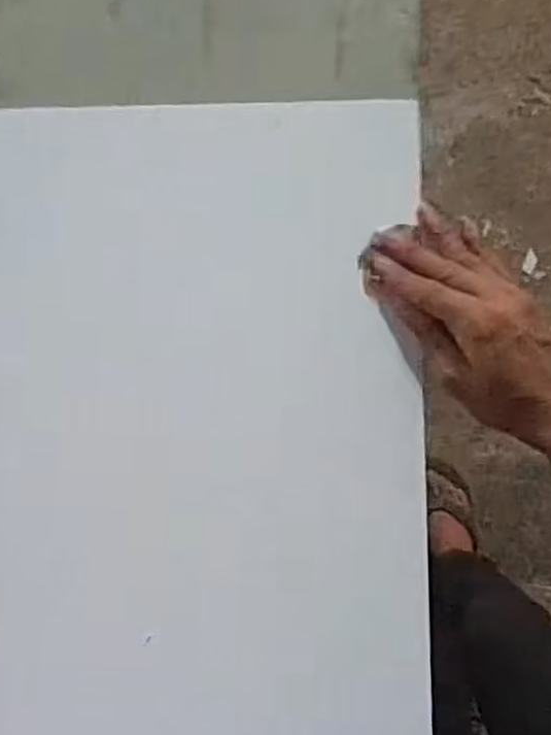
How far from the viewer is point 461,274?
18.38 inches

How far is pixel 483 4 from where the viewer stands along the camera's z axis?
154.0 centimetres

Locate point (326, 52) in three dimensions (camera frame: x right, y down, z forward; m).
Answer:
(0.036, -0.230, 0.535)

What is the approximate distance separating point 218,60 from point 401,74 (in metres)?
0.135

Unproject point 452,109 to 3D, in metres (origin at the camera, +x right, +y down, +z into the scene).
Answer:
(0.340, -0.499, 1.438)

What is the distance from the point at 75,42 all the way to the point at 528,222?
3.690 feet

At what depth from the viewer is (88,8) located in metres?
0.546

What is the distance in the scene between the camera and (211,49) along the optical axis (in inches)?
21.17

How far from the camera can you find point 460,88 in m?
1.426

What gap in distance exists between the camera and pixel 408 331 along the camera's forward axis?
486mm

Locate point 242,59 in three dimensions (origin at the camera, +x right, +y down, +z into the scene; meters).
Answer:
(-0.026, -0.226, 0.534)

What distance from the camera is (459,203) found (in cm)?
147.5

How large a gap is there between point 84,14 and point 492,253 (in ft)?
3.424

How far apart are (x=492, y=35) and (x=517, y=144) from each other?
0.256 metres

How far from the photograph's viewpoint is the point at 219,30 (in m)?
0.536

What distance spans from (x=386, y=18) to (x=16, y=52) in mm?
280

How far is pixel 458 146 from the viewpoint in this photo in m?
1.452
